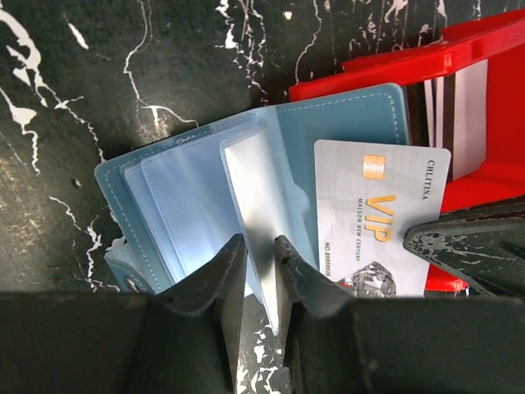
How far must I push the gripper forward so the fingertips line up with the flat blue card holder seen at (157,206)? 0.5 inches.
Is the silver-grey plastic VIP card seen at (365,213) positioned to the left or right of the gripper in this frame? Right.
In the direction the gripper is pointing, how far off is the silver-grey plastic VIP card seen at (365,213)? 0.4 inches.
